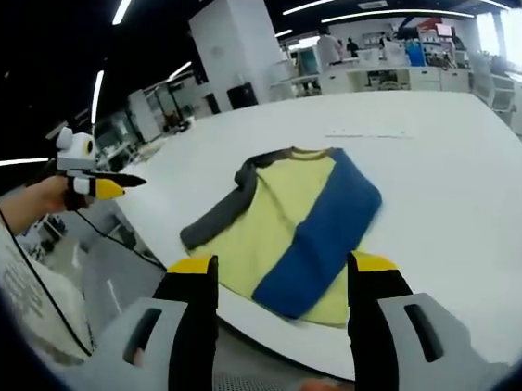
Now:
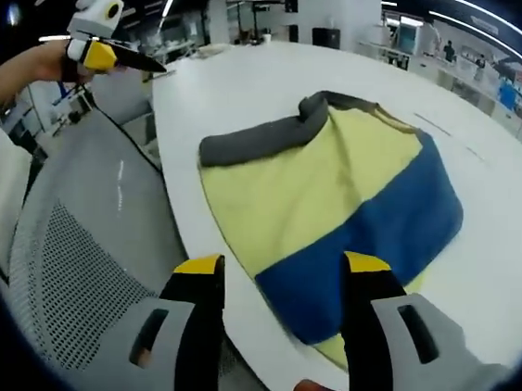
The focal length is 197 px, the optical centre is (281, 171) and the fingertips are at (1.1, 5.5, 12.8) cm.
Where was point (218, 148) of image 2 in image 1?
[194, 233]
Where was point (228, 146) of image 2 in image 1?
[200, 229]
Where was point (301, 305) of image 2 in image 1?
[284, 298]
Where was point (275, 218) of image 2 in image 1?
[248, 259]
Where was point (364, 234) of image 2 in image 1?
[306, 243]
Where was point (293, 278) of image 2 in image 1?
[272, 286]
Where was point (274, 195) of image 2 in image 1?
[242, 247]
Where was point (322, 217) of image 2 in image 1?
[277, 245]
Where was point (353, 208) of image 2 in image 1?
[293, 231]
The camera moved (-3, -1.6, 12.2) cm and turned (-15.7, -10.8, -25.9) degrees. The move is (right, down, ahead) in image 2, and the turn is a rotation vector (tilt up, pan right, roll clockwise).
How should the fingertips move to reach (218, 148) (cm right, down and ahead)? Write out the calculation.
Match in image 1: (194, 233)
Lens distortion: too large to triangulate
Depth ≈ 30.4 cm
Right of the camera ≈ -10.2 cm
Down from the camera ≈ -3.7 cm
From the fingertips = (right, down, depth) − fingertips = (-10.2, -3.7, 30.4) − (1.1, 5.5, 12.8) = (-11.3, -9.2, 17.6) cm
Between the fingers? no
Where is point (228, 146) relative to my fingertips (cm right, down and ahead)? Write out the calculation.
Match in image 1: (200, 229)
Lens distortion: small
Corrected for the turn = (200, 229) rotated by (15.7, 10.8, 25.9) degrees = (237, 144)
Disparity in x = 237 − 228 = 9 px, too small to triangulate
Depth ≈ 31.0 cm
Right of the camera ≈ -8.6 cm
Down from the camera ≈ -4.0 cm
From the fingertips = (right, down, depth) − fingertips = (-8.6, -4.0, 31.0) − (1.1, 5.5, 12.8) = (-9.7, -9.5, 18.2) cm
Between the fingers? no
